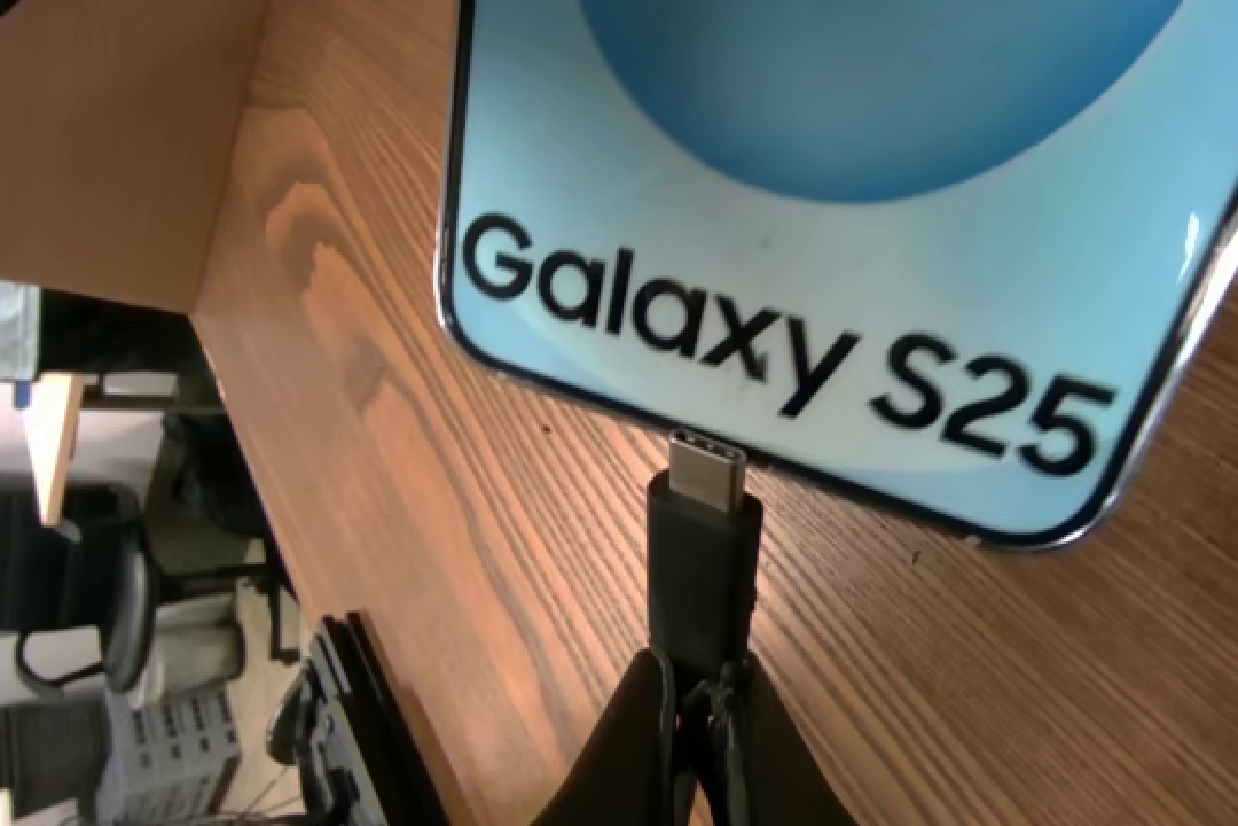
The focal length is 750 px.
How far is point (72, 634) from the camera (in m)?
2.159
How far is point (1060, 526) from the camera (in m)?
0.064
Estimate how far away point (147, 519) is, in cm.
206.6
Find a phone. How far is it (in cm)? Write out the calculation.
Location: (847, 230)
Edges: (436, 274), (1232, 274)
Apparent size = 1232 - 436 = 796 px
True size: about 7.2 cm
Distance = focal length * true size / apparent size = 750 * 7.2 / 796 = 6.8 cm
